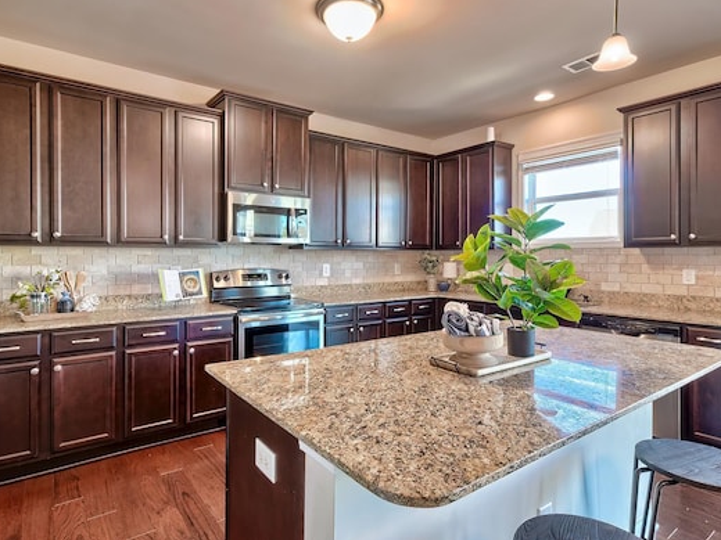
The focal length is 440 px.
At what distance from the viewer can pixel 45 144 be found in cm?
280

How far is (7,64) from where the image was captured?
2.90 meters

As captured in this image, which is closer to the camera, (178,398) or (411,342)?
(411,342)

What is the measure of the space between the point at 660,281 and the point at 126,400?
13.5ft

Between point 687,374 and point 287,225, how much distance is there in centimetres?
306

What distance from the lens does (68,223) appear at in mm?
2885

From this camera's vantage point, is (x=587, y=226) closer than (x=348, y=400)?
No

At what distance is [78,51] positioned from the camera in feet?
10.2

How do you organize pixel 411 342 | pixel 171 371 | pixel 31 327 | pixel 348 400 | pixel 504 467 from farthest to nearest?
1. pixel 171 371
2. pixel 31 327
3. pixel 411 342
4. pixel 348 400
5. pixel 504 467

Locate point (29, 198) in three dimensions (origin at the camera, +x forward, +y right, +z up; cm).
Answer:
(274, -212, 46)

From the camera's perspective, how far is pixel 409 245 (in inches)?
195

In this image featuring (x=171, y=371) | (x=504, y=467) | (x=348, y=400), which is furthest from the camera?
(x=171, y=371)

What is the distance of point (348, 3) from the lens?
94.3 inches

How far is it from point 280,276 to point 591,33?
120 inches

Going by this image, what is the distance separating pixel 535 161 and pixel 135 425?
13.8ft

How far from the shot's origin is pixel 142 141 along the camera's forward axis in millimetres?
3162

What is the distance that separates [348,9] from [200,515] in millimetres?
2806

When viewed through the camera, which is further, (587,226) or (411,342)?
(587,226)

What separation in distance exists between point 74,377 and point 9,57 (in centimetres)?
223

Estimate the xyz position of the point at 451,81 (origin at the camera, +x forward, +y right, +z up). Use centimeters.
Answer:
(367, 75, 157)

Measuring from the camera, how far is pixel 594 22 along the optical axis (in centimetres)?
276

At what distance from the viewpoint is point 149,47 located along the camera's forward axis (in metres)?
3.05

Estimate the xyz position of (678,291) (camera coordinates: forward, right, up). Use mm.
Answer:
(3487, 2492, -171)
